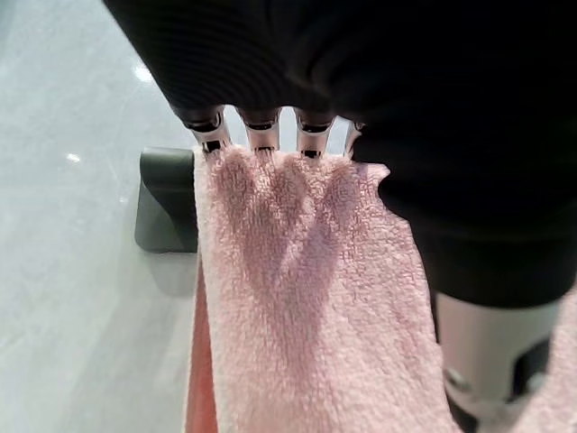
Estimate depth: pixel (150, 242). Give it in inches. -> 7.3
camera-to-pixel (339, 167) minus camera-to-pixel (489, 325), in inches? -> 4.1
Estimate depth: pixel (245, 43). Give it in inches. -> 2.6
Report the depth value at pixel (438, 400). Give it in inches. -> 5.3
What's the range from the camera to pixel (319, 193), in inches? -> 6.5
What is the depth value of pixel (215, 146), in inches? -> 5.9
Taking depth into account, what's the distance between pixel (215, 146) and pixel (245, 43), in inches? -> 3.4
